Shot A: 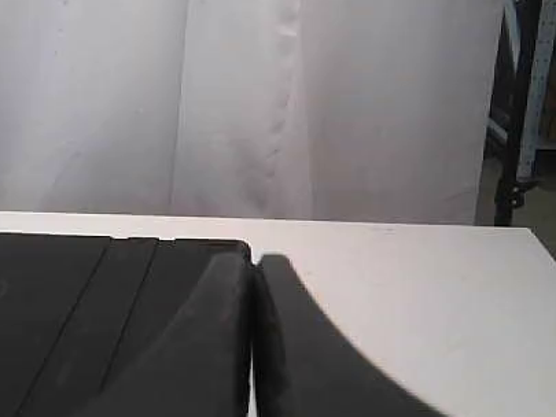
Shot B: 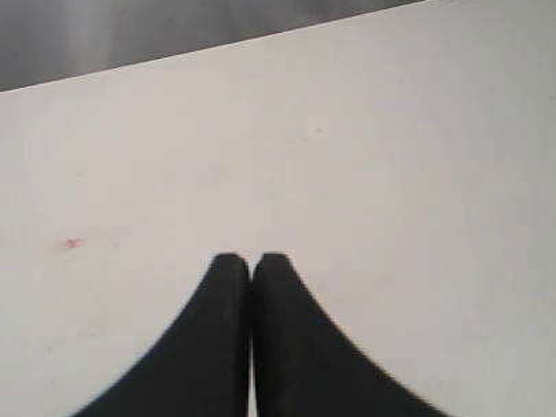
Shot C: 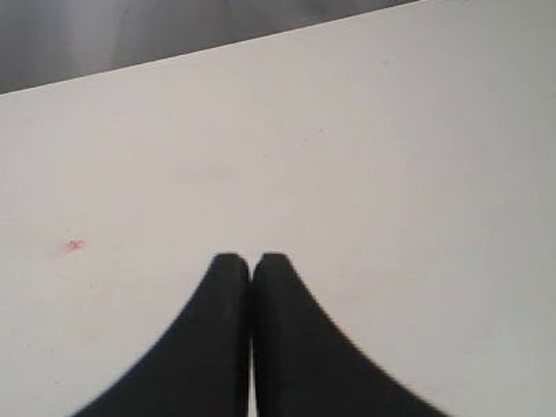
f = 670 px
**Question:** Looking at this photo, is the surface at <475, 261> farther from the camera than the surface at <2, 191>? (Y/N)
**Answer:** N

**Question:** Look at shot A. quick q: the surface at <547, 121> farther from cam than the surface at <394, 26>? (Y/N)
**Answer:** Y

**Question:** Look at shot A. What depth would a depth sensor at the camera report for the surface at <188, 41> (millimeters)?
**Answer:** 779

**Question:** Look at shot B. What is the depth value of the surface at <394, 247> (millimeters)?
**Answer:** 397

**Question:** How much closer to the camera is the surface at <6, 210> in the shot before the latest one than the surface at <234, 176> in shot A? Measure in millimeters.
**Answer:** 313

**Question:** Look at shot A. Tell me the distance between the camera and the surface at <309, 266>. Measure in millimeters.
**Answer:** 626

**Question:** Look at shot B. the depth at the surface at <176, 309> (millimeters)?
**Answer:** 395

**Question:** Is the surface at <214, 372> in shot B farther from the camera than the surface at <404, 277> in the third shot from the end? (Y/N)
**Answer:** N

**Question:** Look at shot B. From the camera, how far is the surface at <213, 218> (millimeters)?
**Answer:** 454

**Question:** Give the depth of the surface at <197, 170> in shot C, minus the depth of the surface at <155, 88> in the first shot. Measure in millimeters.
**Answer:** -300

